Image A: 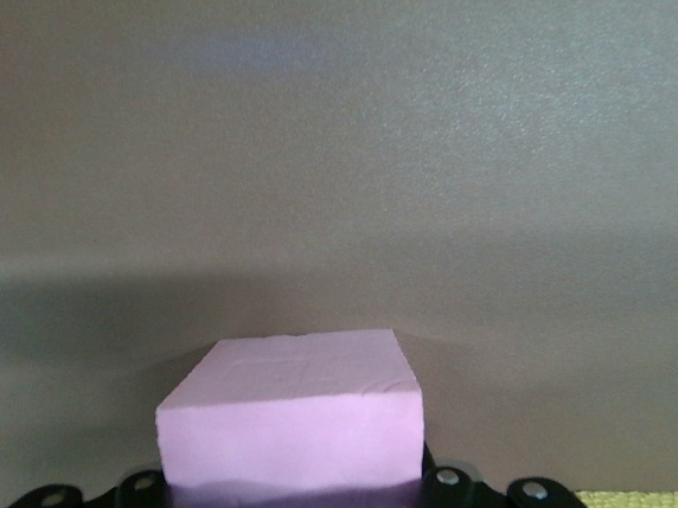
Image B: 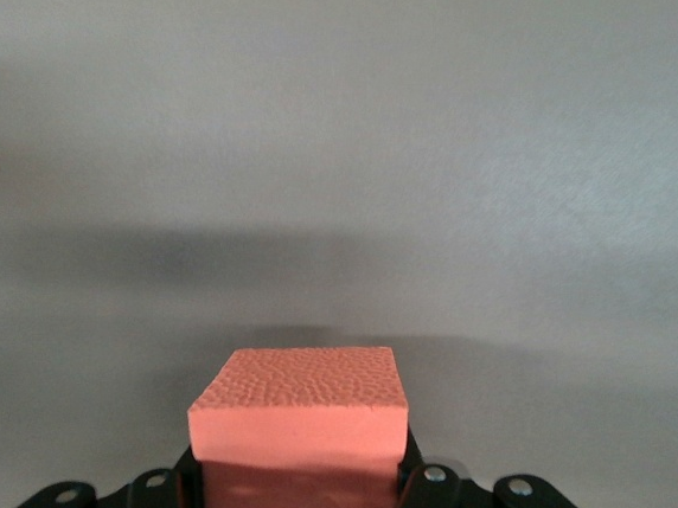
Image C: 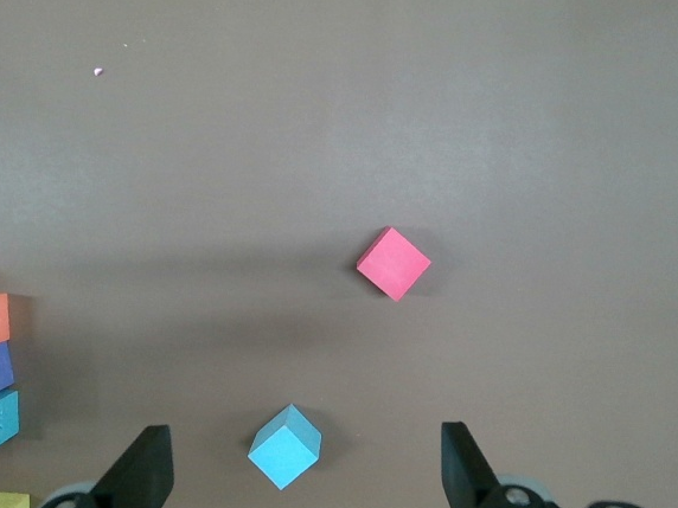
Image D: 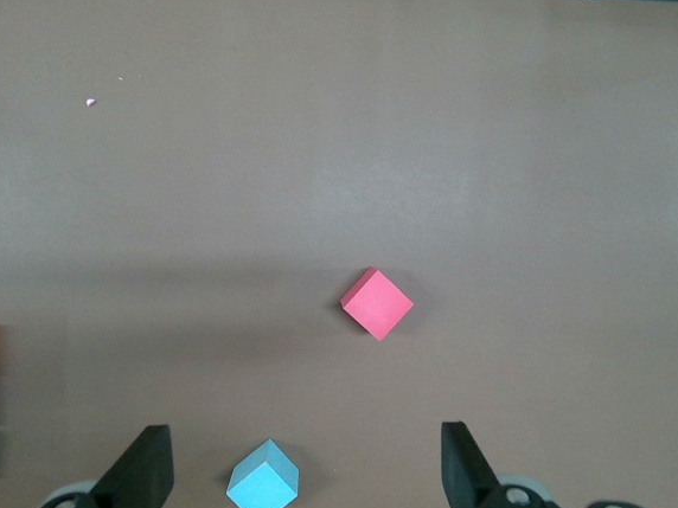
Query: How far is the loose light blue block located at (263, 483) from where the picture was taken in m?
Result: 0.532 m.
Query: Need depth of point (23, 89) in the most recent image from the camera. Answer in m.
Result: 0.547 m.
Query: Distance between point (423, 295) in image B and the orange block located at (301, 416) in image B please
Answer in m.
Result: 0.120 m.
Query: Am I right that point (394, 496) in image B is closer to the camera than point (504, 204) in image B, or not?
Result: Yep.
